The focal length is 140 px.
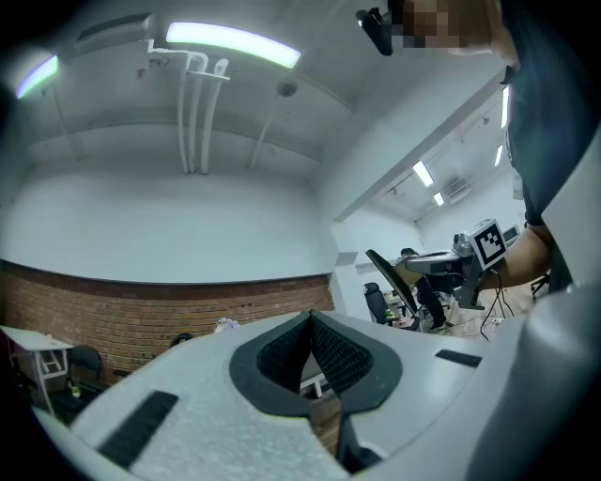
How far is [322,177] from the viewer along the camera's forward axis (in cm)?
220.6

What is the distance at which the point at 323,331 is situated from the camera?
0.090m

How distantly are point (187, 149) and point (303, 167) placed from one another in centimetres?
169.4

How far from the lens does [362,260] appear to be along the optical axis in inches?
88.72

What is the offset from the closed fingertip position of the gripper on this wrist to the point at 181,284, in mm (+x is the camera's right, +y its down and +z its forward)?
(-1074, 321, 864)

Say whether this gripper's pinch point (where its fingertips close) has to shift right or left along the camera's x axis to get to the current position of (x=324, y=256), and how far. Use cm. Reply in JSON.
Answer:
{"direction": "right", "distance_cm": 25.3}

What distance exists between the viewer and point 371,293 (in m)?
1.992

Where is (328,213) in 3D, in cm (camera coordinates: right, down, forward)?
(34.7, -41.0, 209.7)

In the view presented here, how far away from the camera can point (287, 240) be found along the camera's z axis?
1722mm

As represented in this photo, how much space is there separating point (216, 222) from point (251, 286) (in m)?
0.766

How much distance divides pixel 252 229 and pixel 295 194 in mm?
972

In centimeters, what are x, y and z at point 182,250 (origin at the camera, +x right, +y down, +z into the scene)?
(-111.9, 8.6, 106.3)

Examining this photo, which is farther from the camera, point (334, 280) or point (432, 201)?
point (432, 201)

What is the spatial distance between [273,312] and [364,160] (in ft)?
6.852

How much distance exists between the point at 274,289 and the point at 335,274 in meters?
0.796

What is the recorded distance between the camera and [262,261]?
4.711 feet

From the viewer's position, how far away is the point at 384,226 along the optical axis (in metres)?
3.401

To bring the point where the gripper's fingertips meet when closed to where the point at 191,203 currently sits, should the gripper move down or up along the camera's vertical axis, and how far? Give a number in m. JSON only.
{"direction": "up", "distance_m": 0.461}

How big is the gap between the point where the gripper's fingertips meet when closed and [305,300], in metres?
1.638

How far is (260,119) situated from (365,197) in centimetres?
173.6

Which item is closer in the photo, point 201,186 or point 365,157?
point 201,186

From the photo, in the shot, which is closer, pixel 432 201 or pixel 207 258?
pixel 207 258

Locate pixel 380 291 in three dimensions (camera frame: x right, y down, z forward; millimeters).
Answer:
(1223, 823, 2074)

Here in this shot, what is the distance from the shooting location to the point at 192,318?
38.38 inches

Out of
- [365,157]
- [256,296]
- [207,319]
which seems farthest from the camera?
[365,157]

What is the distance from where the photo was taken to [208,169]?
154.9 cm

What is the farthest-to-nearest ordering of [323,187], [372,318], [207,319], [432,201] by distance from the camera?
[432,201]
[323,187]
[372,318]
[207,319]
